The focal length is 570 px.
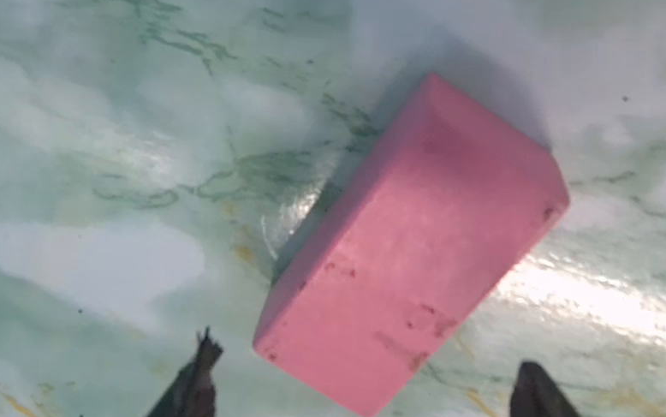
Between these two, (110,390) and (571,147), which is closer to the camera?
(571,147)

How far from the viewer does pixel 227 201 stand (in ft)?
0.391

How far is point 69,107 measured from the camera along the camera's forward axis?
0.113 metres

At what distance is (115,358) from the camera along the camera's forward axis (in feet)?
0.487

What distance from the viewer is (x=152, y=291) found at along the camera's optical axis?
13.5cm

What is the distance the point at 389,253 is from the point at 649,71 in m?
0.053

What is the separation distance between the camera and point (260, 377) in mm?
145

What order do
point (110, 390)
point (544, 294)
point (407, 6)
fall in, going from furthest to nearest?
point (110, 390) → point (544, 294) → point (407, 6)

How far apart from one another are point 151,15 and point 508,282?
8.4 centimetres

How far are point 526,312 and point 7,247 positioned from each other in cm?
11.3

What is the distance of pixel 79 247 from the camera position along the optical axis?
0.432ft

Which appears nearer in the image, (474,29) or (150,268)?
(474,29)

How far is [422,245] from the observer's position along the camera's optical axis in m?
0.099

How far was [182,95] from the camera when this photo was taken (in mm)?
108

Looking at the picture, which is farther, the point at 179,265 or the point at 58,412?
the point at 58,412

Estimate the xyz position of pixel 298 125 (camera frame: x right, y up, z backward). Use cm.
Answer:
(-0.6, 1.5, -10.8)

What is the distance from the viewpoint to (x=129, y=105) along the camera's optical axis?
111mm

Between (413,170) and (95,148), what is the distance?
66 millimetres

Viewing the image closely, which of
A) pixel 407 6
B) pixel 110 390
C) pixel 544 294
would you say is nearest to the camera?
pixel 407 6

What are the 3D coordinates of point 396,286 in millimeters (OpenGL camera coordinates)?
(11, -11, -105)

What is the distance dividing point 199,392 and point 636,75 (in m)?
0.087

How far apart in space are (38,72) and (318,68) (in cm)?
5.5

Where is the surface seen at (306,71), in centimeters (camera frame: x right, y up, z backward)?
(-0.5, 2.4, -10.1)
